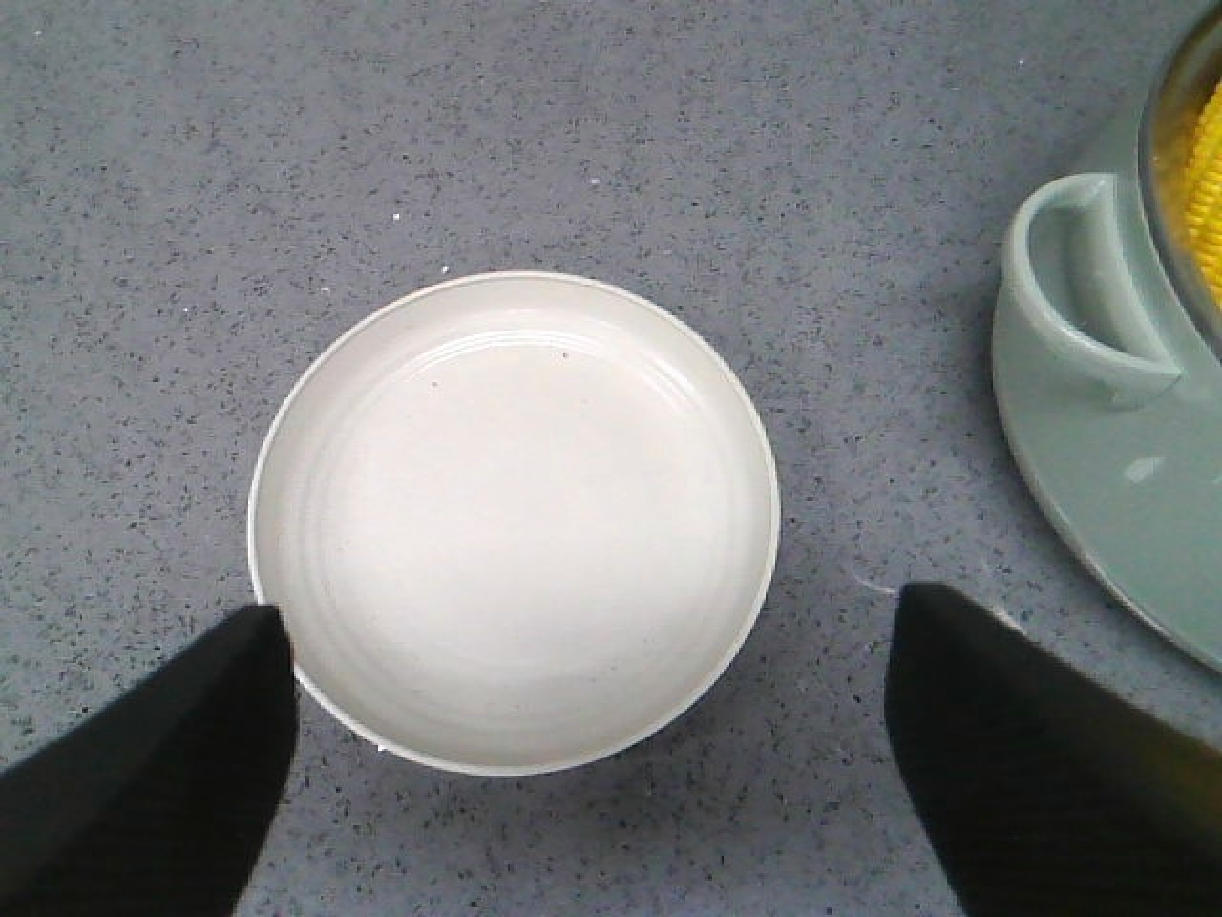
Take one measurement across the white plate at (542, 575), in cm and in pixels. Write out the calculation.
Real span ~ 19.3 cm
Edge pixels: (402, 300), (629, 744)
Span in pixels = sqrt((629 - 402)**2 + (744 - 300)**2) = 499 px
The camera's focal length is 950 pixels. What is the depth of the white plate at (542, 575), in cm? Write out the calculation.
Distance = focal length * real span / span in pixels = 950 * 19.3 / 499 = 36.7 cm
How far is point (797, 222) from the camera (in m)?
0.44
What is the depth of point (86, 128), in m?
0.46
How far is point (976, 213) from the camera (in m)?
0.44
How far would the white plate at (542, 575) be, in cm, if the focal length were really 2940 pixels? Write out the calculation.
Distance = focal length * real span / span in pixels = 2940 * 19.3 / 499 = 113.7 cm
